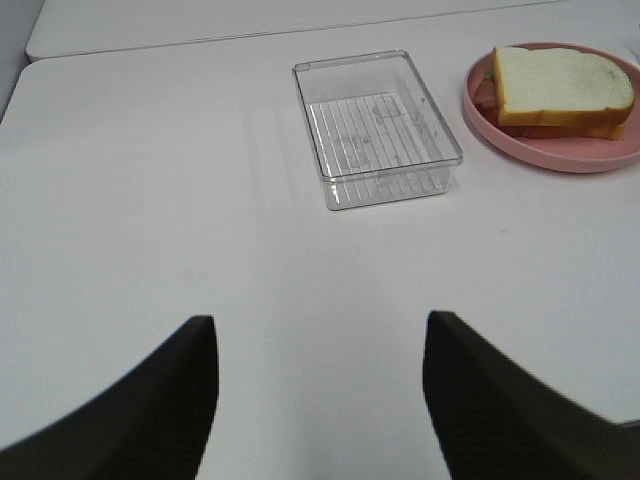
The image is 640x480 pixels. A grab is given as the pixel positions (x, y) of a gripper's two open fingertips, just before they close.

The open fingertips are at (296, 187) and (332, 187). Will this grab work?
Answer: No

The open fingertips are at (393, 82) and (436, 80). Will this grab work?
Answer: No

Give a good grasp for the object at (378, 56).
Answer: [[293, 147], [326, 145]]

